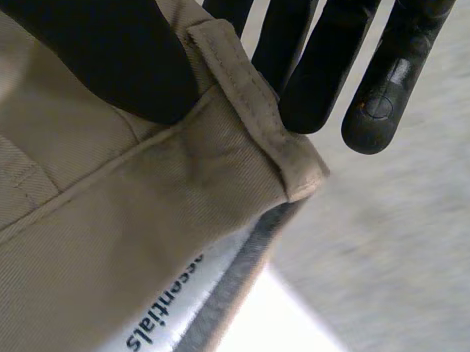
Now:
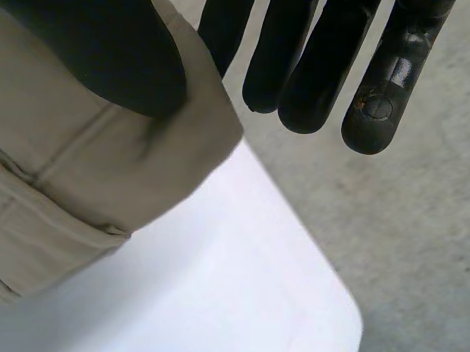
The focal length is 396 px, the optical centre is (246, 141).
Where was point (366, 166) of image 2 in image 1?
[377, 220]
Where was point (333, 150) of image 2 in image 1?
[331, 204]
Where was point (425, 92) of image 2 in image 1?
[438, 113]
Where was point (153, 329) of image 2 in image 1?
out of view
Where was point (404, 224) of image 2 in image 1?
[441, 290]
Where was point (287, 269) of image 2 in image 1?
out of view
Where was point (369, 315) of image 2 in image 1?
out of view
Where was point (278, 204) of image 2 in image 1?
[270, 288]
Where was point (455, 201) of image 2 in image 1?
out of view
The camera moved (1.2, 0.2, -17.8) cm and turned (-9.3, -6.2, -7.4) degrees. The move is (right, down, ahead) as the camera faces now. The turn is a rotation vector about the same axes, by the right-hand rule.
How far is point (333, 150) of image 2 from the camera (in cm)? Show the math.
Same point in image 1: (331, 204)
Lens distortion: small
Without the rotation = (331, 204) rotated by (9.3, 6.2, 7.4) degrees = (371, 153)
Shift in x = 371 - 333 = 38 px
Pixels from centre = 371 - 246 = 125 px
Depth = (focal length · move right - pixels from centre · move ahead) / shift = (396 · 1.2 - 125 · (-17.8)) / 38 = (475.2 - (-2225)) / 38 = 2700.2 / 38 = 71.1 cm
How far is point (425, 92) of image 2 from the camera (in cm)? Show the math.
Same point in image 1: (438, 113)
Lens distortion: small
Without the rotation = (438, 113) rotated by (9.3, 6.2, 7.4) degrees = (505, 74)
Shift in x = 505 - 425 = 80 px
Pixels from centre = 505 - 246 = 259 px
Depth = (focal length · move right - pixels from centre · move ahead) / shift = (396 · 1.2 - 259 · (-17.8)) / 80 = (475.2 - (-4610.2)) / 80 = 5085.4 / 80 = 63.6 cm
